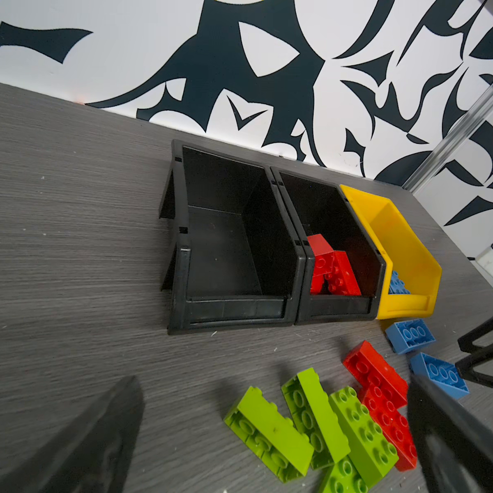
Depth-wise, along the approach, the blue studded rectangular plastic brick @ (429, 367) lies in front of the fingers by 167 millimeters.
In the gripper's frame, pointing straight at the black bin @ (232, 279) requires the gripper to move down.
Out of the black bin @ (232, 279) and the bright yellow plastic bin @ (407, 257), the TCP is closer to the black bin.
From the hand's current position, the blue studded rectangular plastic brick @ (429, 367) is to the right.
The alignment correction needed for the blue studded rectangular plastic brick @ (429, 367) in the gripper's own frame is 195 millimeters right and 192 millimeters down.
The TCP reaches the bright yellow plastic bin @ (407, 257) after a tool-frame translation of 217 millimeters right, 130 millimeters down and 303 millimeters forward.
